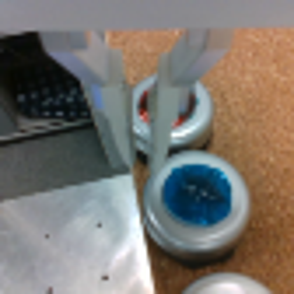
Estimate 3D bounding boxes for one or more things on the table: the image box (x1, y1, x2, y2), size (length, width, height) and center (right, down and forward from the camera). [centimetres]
1. round silver container: [144, 150, 248, 262]; [6.5, 6.3, 4.1]; [3.2, 4.2, 24.0] cm

